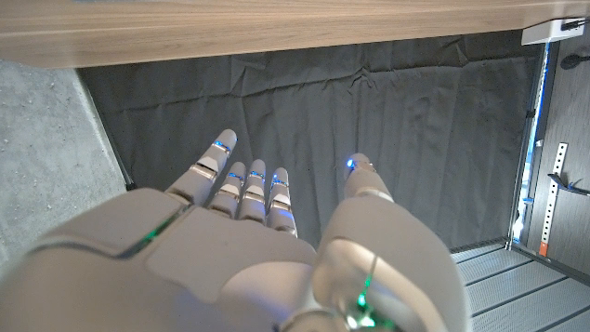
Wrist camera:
Point (x=334, y=89) or point (x=532, y=155), farther from camera? Answer: point (x=532, y=155)
How much distance separates the camera from point (x=489, y=256) (centimeters)? Leave out the unit. Answer: 104.1
Ranking point (x=165, y=114) and point (x=482, y=229) by distance from the camera, which comes out farther? Answer: point (x=482, y=229)
